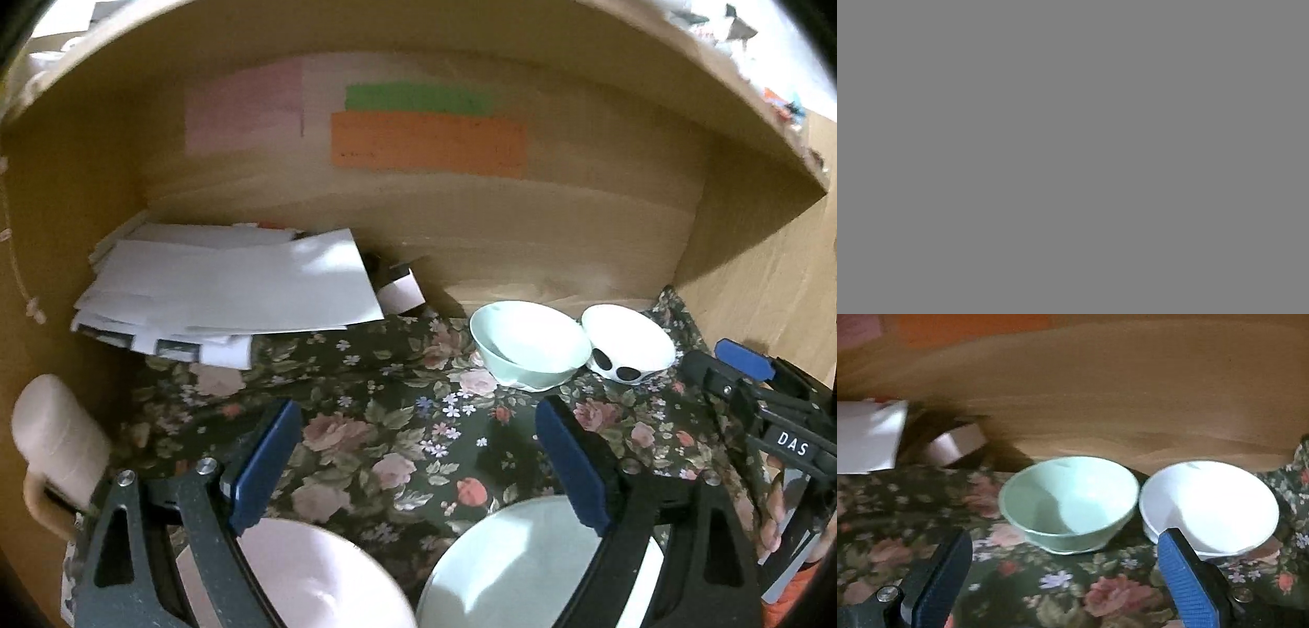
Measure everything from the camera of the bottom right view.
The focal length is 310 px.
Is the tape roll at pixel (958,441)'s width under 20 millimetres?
No.
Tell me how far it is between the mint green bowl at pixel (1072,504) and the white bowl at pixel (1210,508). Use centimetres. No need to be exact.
17 centimetres.
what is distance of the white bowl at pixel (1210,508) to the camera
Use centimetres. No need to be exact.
32 centimetres.
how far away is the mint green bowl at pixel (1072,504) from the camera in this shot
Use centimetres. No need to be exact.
37 centimetres.
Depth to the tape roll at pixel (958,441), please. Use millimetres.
351 millimetres.
